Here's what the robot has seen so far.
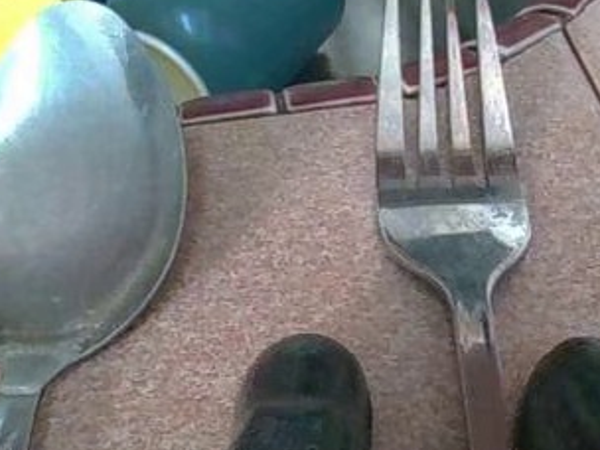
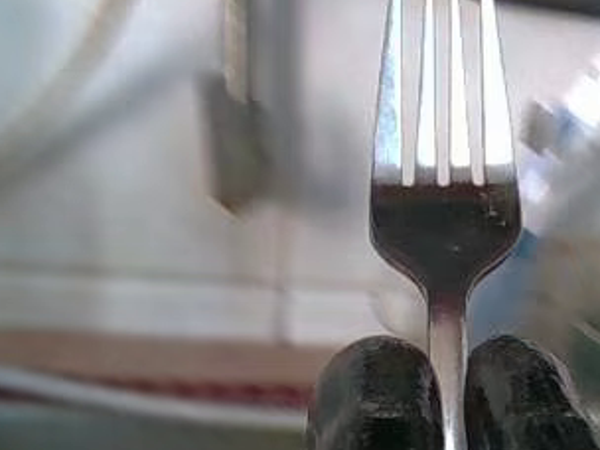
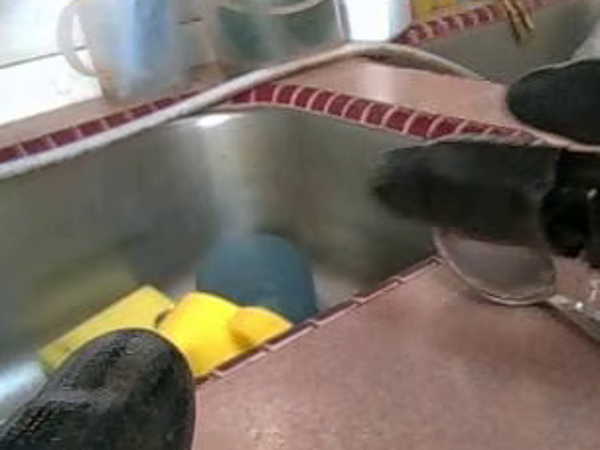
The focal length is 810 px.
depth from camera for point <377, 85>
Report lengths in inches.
21.6

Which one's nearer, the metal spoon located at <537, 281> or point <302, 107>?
metal spoon located at <537, 281>

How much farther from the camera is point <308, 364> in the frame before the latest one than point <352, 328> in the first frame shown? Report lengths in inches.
14.1

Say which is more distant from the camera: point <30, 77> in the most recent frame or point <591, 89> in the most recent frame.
point <30, 77> in the most recent frame

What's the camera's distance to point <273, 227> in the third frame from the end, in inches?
5.0

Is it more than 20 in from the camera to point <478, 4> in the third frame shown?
Yes

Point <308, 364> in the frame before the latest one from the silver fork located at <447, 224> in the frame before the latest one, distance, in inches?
14.0

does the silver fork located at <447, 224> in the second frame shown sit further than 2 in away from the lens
Yes

